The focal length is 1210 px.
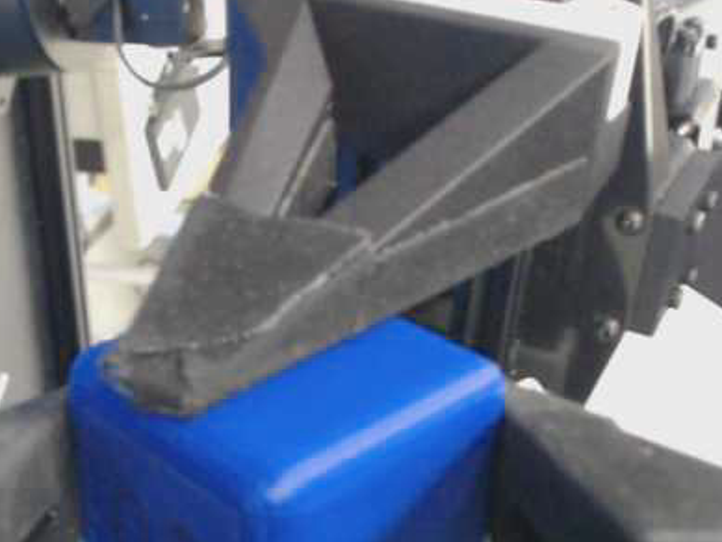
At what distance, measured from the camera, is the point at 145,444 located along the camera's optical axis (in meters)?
0.129

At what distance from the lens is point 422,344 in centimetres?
14.4

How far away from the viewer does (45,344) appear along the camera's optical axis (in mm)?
774

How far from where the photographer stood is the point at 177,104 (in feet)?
3.451

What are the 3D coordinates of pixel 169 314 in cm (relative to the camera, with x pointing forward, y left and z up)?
(14.0, 2.2, -0.5)

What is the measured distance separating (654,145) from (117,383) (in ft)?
0.433

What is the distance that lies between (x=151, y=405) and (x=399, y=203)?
4.6cm

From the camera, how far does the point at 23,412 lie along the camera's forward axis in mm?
136

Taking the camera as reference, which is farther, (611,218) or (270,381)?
(611,218)

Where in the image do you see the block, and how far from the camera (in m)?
[288,489], 0.118 m

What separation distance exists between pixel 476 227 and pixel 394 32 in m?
0.043

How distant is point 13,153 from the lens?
2.311ft

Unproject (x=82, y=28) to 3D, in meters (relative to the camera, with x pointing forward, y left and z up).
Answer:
(0.560, 0.128, 0.112)

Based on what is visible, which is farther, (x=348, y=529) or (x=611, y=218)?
(x=611, y=218)

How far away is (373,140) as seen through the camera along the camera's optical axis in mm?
202

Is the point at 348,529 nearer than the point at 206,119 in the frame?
Yes

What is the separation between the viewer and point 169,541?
0.129 metres

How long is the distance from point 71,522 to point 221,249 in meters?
0.039
